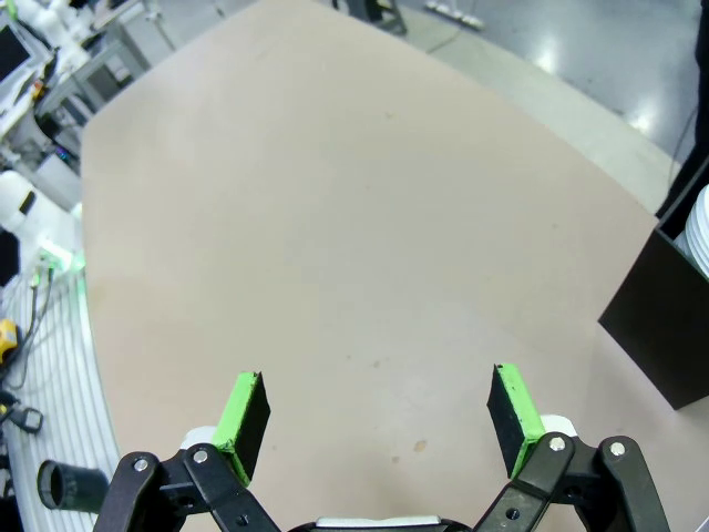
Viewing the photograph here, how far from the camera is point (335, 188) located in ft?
1.467

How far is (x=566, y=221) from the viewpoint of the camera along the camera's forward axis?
0.351m

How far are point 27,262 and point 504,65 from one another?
82.30 inches

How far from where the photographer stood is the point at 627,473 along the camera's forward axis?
6.9 cm

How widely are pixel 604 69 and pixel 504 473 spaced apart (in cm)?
217.8

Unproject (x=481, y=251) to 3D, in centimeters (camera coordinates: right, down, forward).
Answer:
(11.8, -2.2, 36.3)

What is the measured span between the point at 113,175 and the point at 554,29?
2404 mm

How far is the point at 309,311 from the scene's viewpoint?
1.258ft

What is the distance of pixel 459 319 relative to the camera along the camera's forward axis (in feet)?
1.111

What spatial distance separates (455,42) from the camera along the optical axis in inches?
75.79

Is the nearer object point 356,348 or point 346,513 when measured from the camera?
point 346,513

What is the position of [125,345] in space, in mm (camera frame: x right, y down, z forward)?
(-277, 86, 433)

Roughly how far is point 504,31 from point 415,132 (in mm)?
2085

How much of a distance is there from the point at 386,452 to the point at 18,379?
0.875 metres

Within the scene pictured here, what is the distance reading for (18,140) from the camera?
1.655m

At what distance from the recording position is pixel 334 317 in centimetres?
37.3

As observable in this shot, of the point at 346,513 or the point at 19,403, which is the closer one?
the point at 346,513

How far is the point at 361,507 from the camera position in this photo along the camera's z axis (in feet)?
0.942

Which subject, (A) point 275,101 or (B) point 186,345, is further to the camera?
(A) point 275,101

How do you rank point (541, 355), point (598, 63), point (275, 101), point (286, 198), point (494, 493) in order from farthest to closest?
point (598, 63), point (275, 101), point (286, 198), point (541, 355), point (494, 493)

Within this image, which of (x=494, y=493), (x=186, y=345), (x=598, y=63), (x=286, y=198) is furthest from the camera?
(x=598, y=63)

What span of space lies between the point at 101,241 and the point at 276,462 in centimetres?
44.7

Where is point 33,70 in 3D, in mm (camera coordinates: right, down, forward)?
(-2251, -1434, 1906)
